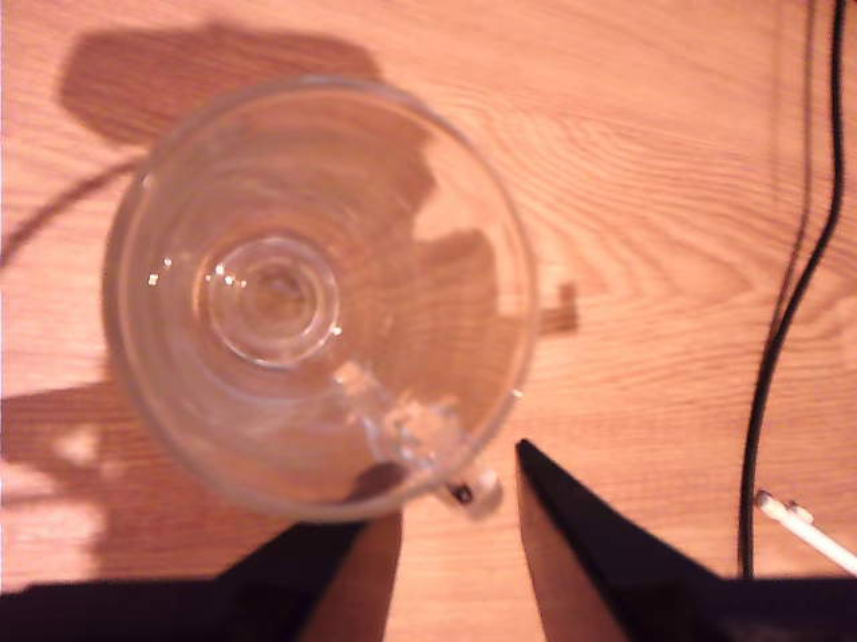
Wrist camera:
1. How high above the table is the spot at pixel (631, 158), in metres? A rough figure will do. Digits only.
0.00
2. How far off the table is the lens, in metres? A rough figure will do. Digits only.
0.20
